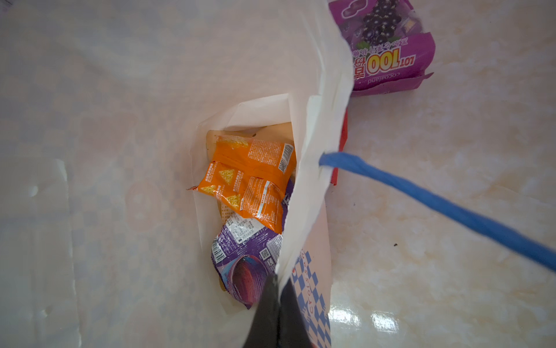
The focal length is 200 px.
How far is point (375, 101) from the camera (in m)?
0.34
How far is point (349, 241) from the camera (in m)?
0.32
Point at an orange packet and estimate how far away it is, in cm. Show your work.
Location: (252, 167)
Endpoints: (235, 211), (267, 141)
Apparent span = sqrt((267 - 235)^2 + (211 - 141)^2) = 77 px
True span: about 10.1 cm
Distance = focal length * true span / apparent span = 200 * 10.1 / 77 = 26.2 cm
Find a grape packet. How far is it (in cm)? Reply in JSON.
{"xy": [381, 27], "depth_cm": 28.5}
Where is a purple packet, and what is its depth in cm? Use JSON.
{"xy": [248, 244], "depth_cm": 27.5}
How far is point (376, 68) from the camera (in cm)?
28.3
